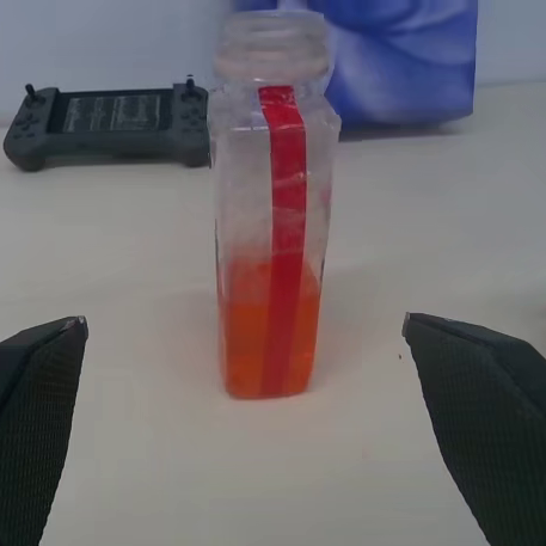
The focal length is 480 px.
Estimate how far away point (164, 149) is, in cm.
45.6
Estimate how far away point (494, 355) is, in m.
0.075
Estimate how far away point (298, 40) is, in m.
0.153
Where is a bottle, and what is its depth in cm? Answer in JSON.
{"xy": [274, 124], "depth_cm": 15.0}
